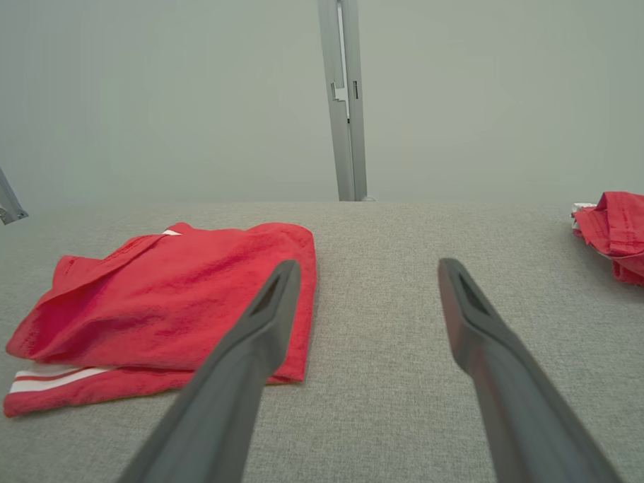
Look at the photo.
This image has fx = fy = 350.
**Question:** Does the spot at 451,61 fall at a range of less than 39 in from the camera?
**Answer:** Yes

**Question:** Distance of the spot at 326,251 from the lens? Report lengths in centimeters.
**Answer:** 37.8 cm

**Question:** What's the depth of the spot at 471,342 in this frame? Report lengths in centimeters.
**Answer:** 7.8 cm

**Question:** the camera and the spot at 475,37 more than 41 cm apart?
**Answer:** Yes

